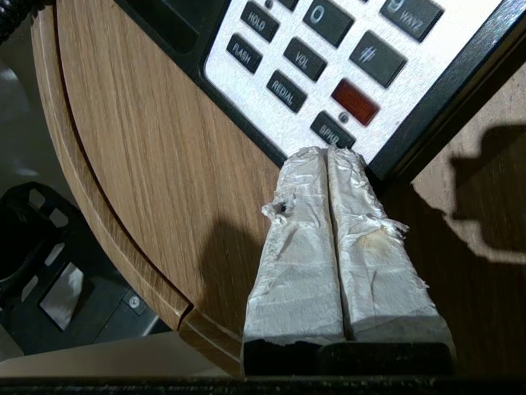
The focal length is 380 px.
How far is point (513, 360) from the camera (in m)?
0.138
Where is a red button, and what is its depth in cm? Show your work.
Location: (351, 98)
Endpoints: (336, 86), (372, 117)
Apparent size = √((372 - 336)² + (117 - 86)²) = 48 px
Real size ≈ 1.5 cm
Depth = focal length × real size / apparent size = 380 × 1.5 / 48 = 11.9 cm
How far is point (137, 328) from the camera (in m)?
0.395
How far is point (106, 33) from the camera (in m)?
0.216
